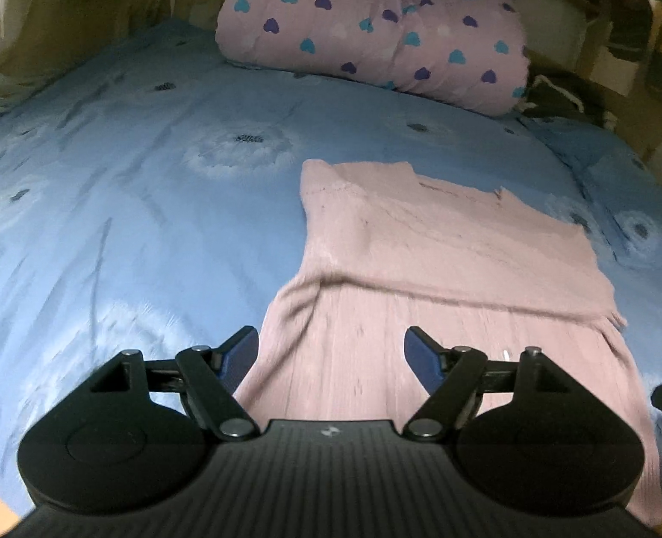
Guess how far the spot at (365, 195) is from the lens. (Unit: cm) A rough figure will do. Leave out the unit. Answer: 32
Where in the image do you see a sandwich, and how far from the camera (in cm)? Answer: not in frame
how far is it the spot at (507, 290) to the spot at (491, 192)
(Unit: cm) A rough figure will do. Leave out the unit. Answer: 21
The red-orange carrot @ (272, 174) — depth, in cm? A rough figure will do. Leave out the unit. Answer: no red-orange carrot visible
